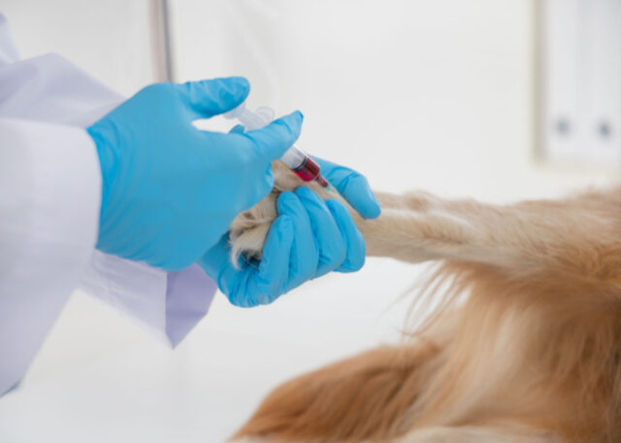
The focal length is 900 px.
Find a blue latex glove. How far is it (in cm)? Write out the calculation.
Location: (180, 171)
Endpoints: (97, 246), (248, 89)
Apparent span = √((248 - 97)² + (246 - 89)²) = 218 px
Physical span ≈ 15.5 cm
Distance from the camera = focal length · physical span / apparent span = 900 · 15.5 / 218 = 64.0 cm
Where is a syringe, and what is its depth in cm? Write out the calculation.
Location: (290, 155)
Endpoints: (235, 108), (329, 187)
Apparent span = √((329 - 235)² + (187 - 108)²) = 123 px
Physical span ≈ 9.8 cm
Distance from the camera = focal length · physical span / apparent span = 900 · 9.8 / 123 = 71.7 cm
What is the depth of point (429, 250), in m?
0.767
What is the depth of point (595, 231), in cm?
81.3
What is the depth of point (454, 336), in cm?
92.9
